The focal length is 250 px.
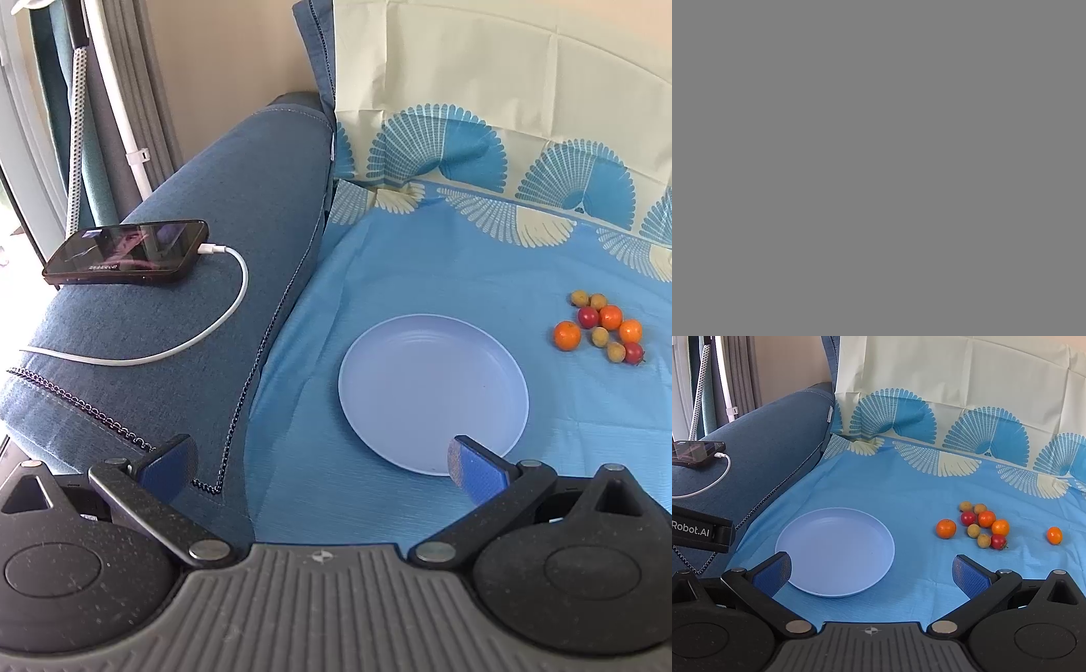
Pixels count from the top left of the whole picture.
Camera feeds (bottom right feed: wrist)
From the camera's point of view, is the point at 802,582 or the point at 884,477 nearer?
the point at 802,582

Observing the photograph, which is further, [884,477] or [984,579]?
[884,477]

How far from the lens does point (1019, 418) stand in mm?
598

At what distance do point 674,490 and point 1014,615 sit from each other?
415mm

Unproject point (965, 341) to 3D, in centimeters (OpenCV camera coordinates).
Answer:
(24.4, -44.7, 54.4)

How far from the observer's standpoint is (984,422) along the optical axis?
0.631 meters

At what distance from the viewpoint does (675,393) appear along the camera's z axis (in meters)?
0.717

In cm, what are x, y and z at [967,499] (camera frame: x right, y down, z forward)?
(19.9, -0.8, 53.6)

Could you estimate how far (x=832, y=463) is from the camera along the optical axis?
0.612m

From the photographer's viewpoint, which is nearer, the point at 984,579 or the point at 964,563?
the point at 984,579

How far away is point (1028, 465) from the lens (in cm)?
64.4

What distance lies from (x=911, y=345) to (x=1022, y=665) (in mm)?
727

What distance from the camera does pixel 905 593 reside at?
353 millimetres

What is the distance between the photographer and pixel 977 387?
594mm

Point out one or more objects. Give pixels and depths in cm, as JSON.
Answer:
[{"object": "pale blue plate", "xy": [835, 552], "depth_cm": 40.3}, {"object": "clothes steamer pole", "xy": [721, 349], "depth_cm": 58.3}, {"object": "backrest", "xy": [974, 384], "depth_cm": 59.4}, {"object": "blue cloth", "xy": [908, 490], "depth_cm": 55.7}]

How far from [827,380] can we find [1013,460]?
0.736m

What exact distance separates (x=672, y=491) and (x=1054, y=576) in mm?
431

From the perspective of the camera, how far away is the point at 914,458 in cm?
65.6
